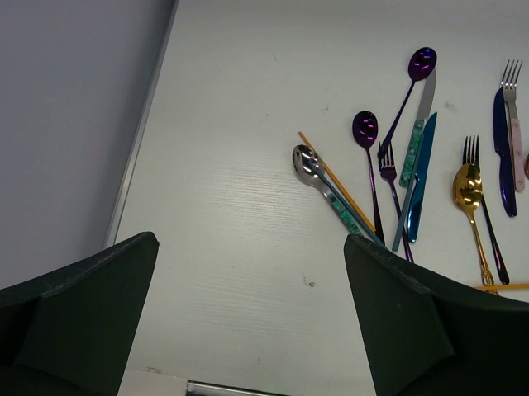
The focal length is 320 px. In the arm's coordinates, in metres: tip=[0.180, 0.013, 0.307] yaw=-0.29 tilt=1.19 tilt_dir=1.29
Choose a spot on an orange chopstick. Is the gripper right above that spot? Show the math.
Orange chopstick: pixel (348, 197)
Where the gripper would land: (267, 284)
Error right in the picture ≈ 0.116 m
Error up in the picture ≈ 0.120 m
Picture right, in the arm's axes = (cos(yaw), sin(yaw)) = (cos(-0.29), sin(-0.29)) = (0.958, -0.286)
Picture up, in the arm's axes = (-sin(yaw), cos(yaw)) = (0.286, 0.958)
Move = error right × picture right + error up × picture up = 0.116 × (0.958, -0.286) + 0.120 × (0.286, 0.958) = (0.145, 0.082) m
New position = tip + move = (0.180, 0.013) + (0.145, 0.082) = (0.325, 0.095) m
Length of the move = √(0.145² + 0.082²) = 0.167 m
Lined up (within 0.02 m)? 0.167 ≥ 0.02, so no
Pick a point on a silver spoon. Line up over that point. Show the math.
Silver spoon: pixel (306, 160)
Where the gripper would land: (267, 284)
Error right in the picture ≈ 0.056 m
Error up in the picture ≈ 0.169 m
Picture right, in the arm's axes = (cos(yaw), sin(yaw)) = (cos(-0.29), sin(-0.29)) = (0.958, -0.286)
Picture up, in the arm's axes = (-sin(yaw), cos(yaw)) = (0.286, 0.958)
Move = error right × picture right + error up × picture up = 0.056 × (0.958, -0.286) + 0.169 × (0.286, 0.958) = (0.102, 0.146) m
New position = tip + move = (0.180, 0.013) + (0.102, 0.146) = (0.282, 0.159) m
Length of the move = √(0.102² + 0.146²) = 0.178 m
Lined up before moving (within 0.02 m)? 0.178 ≥ 0.02, so no
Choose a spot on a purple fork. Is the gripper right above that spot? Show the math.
Purple fork: pixel (386, 162)
Where the gripper would land: (267, 284)
Error right in the picture ≈ 0.177 m
Error up in the picture ≈ 0.174 m
Picture right, in the arm's axes = (cos(yaw), sin(yaw)) = (cos(-0.29), sin(-0.29)) = (0.958, -0.286)
Picture up, in the arm's axes = (-sin(yaw), cos(yaw)) = (0.286, 0.958)
Move = error right × picture right + error up × picture up = 0.177 × (0.958, -0.286) + 0.174 × (0.286, 0.958) = (0.219, 0.116) m
New position = tip + move = (0.180, 0.013) + (0.219, 0.116) = (0.399, 0.129) m
Length of the move = √(0.219² + 0.116²) = 0.248 m
Lined up (within 0.02 m)? 0.248 ≥ 0.02, so no
